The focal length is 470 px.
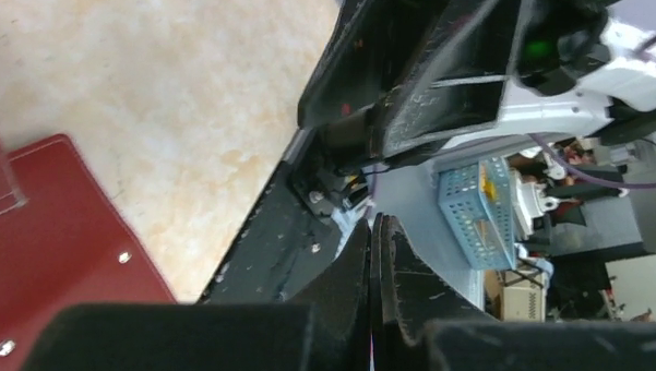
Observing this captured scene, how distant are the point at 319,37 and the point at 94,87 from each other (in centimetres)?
34.9

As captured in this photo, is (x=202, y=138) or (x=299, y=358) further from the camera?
(x=202, y=138)

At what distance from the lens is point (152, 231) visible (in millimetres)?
329

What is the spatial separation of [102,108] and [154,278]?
0.374 ft

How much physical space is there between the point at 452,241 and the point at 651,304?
4.686 m

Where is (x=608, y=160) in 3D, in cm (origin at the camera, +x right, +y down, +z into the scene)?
(59.9, -5.2, 94.3)

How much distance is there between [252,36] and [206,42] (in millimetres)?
72

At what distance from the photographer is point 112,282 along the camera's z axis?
0.287 meters

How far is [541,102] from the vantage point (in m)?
0.460

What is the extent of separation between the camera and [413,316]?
0.076m

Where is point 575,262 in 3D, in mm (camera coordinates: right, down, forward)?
(2601, 812, 4717)

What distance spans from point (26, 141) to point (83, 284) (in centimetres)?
8.4

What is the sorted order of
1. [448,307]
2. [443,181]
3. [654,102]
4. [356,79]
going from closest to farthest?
[448,307], [356,79], [654,102], [443,181]

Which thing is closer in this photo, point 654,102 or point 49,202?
point 49,202

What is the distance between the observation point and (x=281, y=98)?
0.498m

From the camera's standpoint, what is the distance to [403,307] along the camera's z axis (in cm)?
8.1

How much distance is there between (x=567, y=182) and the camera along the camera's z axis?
1.385 metres

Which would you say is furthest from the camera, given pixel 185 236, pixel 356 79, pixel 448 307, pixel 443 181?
pixel 443 181

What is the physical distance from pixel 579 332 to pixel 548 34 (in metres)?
0.306

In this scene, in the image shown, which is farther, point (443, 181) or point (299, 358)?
point (443, 181)

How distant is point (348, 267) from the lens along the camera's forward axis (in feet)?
0.339

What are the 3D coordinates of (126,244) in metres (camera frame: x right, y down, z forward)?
(-0.120, 0.035, 0.298)

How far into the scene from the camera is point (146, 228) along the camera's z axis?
326 mm
